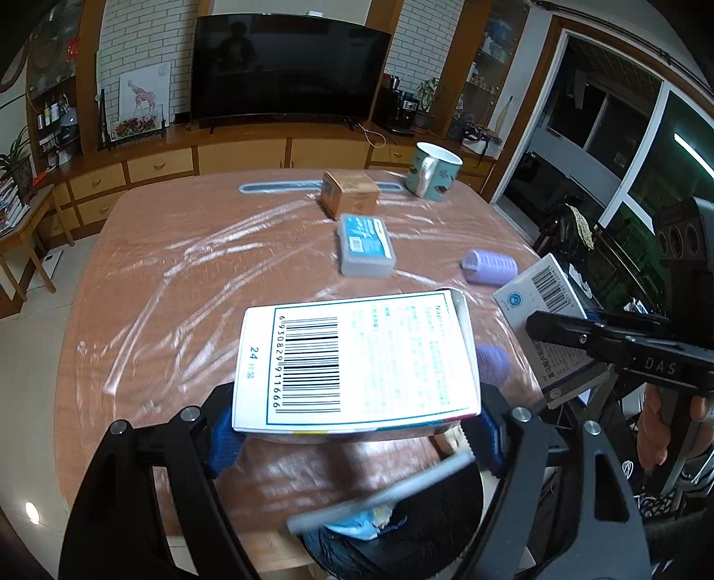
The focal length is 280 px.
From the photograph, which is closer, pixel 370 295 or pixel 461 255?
pixel 370 295

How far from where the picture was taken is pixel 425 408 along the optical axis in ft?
0.227

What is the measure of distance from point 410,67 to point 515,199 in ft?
6.237

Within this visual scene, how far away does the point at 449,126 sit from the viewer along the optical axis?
2.046 m

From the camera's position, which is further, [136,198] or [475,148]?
[475,148]

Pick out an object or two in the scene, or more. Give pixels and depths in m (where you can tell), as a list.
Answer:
- white medicine box [357, 366]: 0.078 m
- dark bin [429, 527]
- long grey-blue strip [281, 186]: 0.374 m

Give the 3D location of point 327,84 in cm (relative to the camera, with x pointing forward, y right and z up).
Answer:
(138.9, -17.5, 133.4)

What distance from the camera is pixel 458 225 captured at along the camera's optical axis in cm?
40.8

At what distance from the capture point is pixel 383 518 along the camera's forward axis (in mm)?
130

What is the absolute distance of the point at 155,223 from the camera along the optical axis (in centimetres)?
27.3

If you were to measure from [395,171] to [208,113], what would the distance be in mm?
1397

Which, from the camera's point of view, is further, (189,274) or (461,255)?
(461,255)

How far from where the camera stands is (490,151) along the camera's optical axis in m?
2.099

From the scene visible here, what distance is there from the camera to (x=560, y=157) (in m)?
2.560

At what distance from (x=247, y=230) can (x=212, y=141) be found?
1388mm

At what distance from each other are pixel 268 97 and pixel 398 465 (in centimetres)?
184.0

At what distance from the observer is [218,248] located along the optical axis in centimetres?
26.7

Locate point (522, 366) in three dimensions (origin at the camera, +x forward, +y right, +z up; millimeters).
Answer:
(248, 180, -81)
